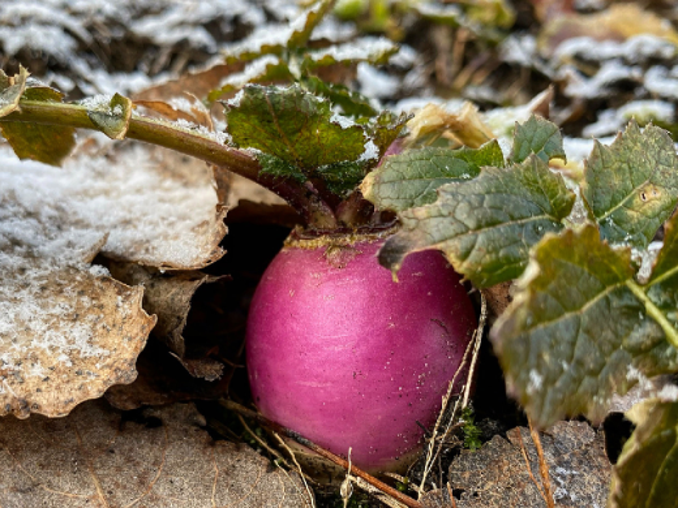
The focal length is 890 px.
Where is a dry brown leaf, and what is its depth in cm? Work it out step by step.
Location: (163, 382)
Endpoints: (108, 388), (230, 381)
Size in the image = sqrt((230 - 108)^2 + (388 - 381)^2) = 122 px
True size ≈ 4.4 cm
Distance from the camera = focal length * true size / size in the image = 890 * 4.4 / 122 = 32.1 cm
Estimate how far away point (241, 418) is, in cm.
32.0
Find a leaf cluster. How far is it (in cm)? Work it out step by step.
Location: (308, 137)
Endpoints: (226, 113), (380, 156)
Size in the image = sqrt((380 - 226)^2 + (156 - 113)^2) = 160 px
True size ≈ 5.1 cm
Distance from the camera = focal length * true size / size in the image = 890 * 5.1 / 160 = 28.4 cm
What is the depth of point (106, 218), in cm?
35.1
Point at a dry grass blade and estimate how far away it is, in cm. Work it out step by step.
Location: (449, 395)
Endpoints: (420, 496), (485, 301)
Size in the image = sqrt((485 - 420)^2 + (496 - 301)^2) = 206 px
True size ≈ 6.9 cm
Distance from the camera = focal length * true size / size in the image = 890 * 6.9 / 206 = 29.8 cm
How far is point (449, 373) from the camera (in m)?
0.29
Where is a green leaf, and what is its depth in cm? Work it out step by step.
Location: (486, 220)
Endpoints: (380, 259), (570, 192)
Size in the image = sqrt((570 - 380)^2 + (259 - 192)^2) = 201 px
True size ≈ 5.8 cm
Distance from the camera = focal length * true size / size in the image = 890 * 5.8 / 201 = 25.7 cm
